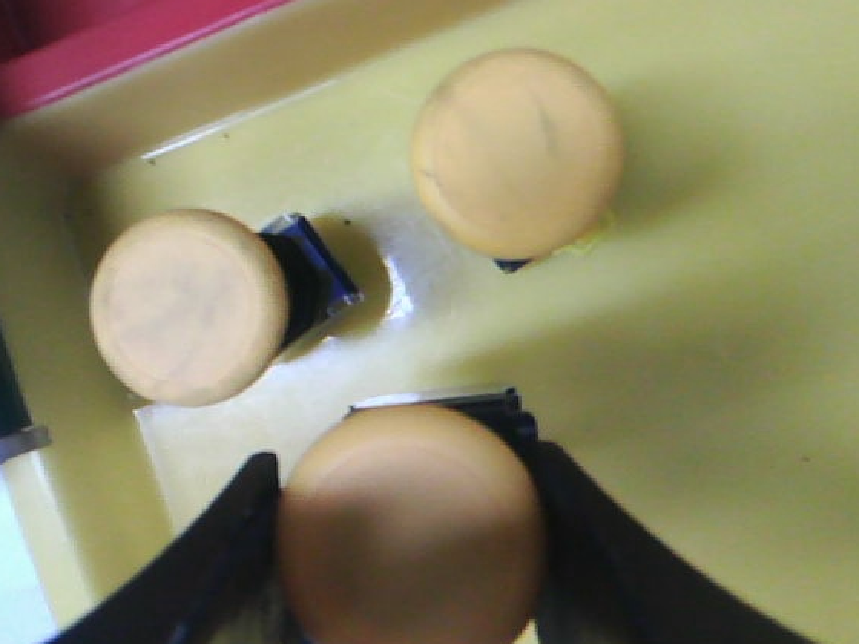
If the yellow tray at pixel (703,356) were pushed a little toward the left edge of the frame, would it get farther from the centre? No.
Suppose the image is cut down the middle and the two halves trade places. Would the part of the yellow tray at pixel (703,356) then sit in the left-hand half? Yes.
